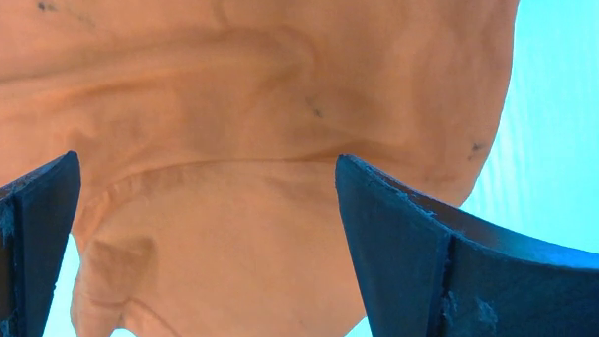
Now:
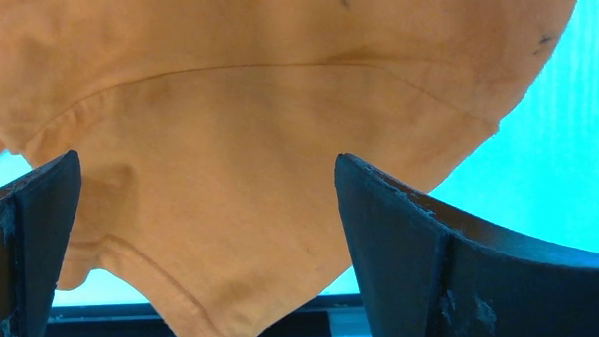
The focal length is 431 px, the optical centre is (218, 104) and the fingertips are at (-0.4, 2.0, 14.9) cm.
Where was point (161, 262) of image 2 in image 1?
[175, 326]
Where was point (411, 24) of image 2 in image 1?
[371, 131]
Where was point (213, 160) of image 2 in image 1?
[218, 237]
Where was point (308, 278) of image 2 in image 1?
out of view
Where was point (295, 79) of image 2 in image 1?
[283, 172]
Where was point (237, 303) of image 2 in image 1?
out of view
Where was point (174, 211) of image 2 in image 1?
[187, 280]
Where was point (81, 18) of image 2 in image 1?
[116, 119]
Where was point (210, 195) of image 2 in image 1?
[216, 267]
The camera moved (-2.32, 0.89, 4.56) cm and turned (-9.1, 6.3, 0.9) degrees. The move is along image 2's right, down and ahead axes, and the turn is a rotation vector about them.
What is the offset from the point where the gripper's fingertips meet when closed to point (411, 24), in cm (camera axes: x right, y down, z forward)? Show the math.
Match in image 1: (371, 131)
Lens distortion: small
Without the rotation = (371, 131) rotated by (9.1, -6.3, -0.9) degrees = (320, 61)
Shift in x = 320 − 411 = -91 px
Pixels from centre = 320 − 218 = 102 px
Depth = (focal length × move right − pixels from centre × move ahead) ÷ shift = (431 × (-2.32) − 102 × 4.56) ÷ (-91) = (-999.92 − 465.12) ÷ (-91) = -1465.04 ÷ (-91) = 16.1 cm
Right of the camera = (x − centre x) × depth ÷ focal length = (411 − 218) × 16.1 ÷ 431 = 7.2 cm
Down from the camera = (y − centre y) × depth ÷ focal length = (24 − 104) × 16.1 ÷ 431 = -3.0 cm
Offset = (right, down, depth) − fingertips = (7.2, -3.0, 16.1) − (-0.4, 2.0, 14.9) = (7.6, -5.0, 1.2) cm
Would closing now pinch that exact spot? no
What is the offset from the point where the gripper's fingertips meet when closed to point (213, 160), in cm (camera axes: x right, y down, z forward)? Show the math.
Match in image 1: (218, 237)
Lens distortion: small
Without the rotation = (218, 237) rotated by (9.1, -6.3, -0.9) degrees = (173, 166)
Shift in x = 173 − 213 = -40 px
Pixels from centre = 173 − 218 = -45 px
Depth = (focal length × move right − pixels from centre × move ahead) ÷ shift = (431 × (-2.32) − (-45) × 4.56) ÷ (-40) = (-999.92 − (-205.2)) ÷ (-40) = -794.72 ÷ (-40) = 19.9 cm
Right of the camera = (x − centre x) × depth ÷ focal length = (213 − 218) × 19.9 ÷ 431 = -0.2 cm
Down from the camera = (y − centre y) × depth ÷ focal length = (160 − 104) × 19.9 ÷ 431 = 2.6 cm
Offset = (right, down, depth) − fingertips = (-0.2, 2.6, 19.9) − (-0.4, 2.0, 14.9) = (0.2, 0.6, 5.0) cm
Would closing now pinch that exact spot? no
